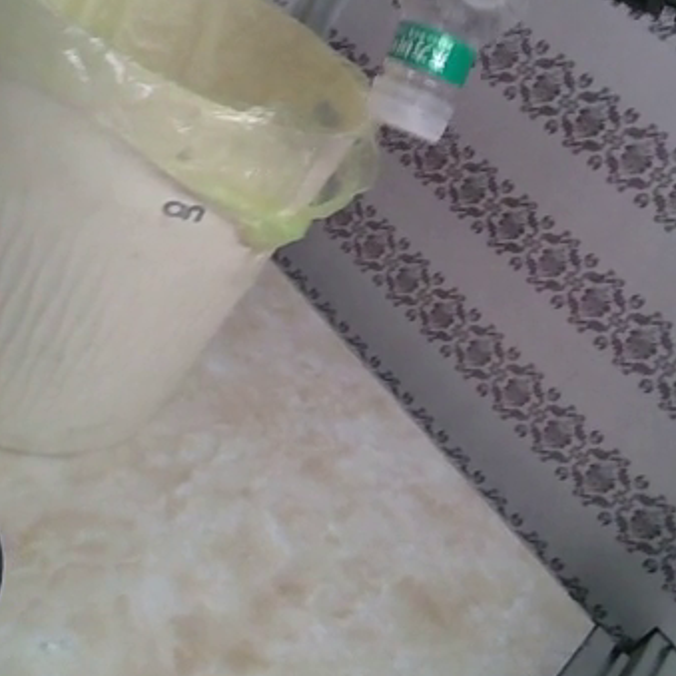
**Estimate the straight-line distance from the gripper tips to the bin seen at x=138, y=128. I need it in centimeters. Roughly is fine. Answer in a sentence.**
Measured at the fingertips, my distance to the bin seen at x=138, y=128 is 34 centimeters.

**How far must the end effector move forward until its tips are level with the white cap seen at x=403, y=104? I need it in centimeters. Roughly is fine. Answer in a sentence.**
Projected onto the approach axis, the distance from the fingertips to the white cap seen at x=403, y=104 comes to 29 centimeters.

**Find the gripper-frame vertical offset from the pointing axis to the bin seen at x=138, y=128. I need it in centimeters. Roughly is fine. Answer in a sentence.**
The TCP, moving up or down in the end effector's frame to center on the bin seen at x=138, y=128, needs to go 5 centimeters down.

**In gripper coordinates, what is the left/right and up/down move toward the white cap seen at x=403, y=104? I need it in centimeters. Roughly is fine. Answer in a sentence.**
The alignment correction needed for the white cap seen at x=403, y=104 in the gripper's frame is 1 centimeter to the right and 3 centimeters down.

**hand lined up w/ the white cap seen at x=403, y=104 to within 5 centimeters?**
yes

